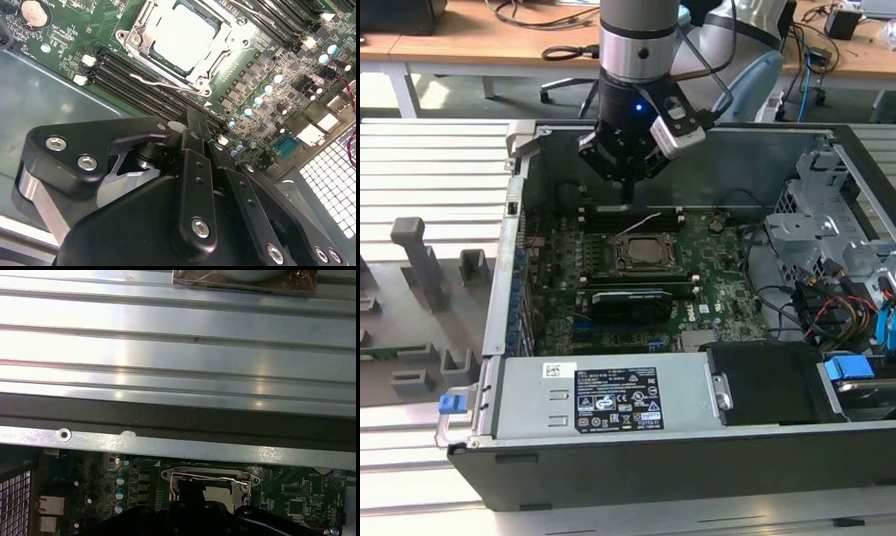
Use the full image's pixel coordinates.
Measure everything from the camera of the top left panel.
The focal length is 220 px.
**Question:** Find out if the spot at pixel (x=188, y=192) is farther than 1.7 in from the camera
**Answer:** yes

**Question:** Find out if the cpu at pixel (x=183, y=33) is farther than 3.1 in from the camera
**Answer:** yes

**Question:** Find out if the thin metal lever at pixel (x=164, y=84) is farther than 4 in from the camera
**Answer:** yes

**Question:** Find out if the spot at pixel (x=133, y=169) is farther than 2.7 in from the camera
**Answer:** yes

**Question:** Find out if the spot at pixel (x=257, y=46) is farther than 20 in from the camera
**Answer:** no

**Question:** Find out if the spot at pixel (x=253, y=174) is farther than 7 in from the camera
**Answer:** no

